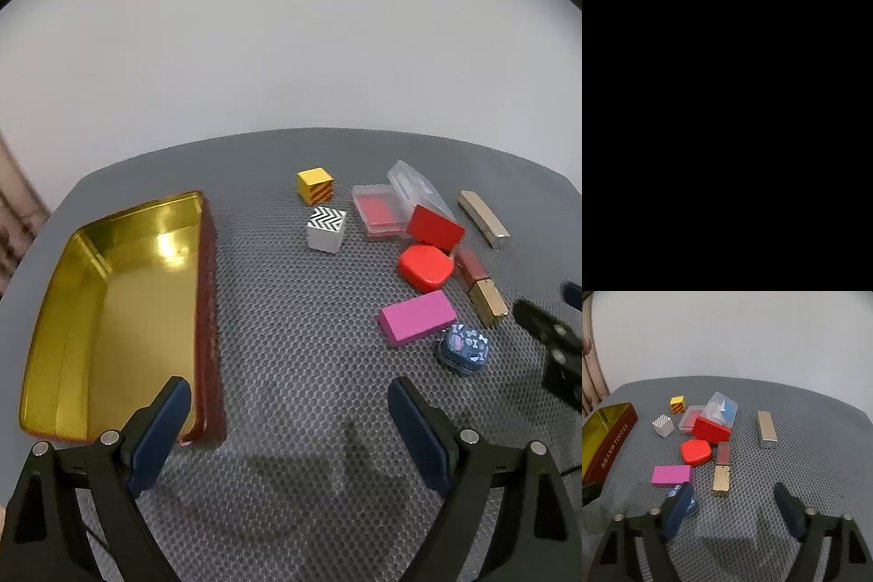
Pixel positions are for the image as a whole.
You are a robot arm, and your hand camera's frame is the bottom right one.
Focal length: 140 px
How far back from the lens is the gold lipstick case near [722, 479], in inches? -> It's about 7.3 inches away.
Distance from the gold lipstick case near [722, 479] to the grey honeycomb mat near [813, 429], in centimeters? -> It comes to 24.8 centimeters.
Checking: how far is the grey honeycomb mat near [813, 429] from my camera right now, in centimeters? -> Somewhere near 28.5 centimeters.
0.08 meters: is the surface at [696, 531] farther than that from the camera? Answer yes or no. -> yes
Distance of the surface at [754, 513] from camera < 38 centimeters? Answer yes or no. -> yes
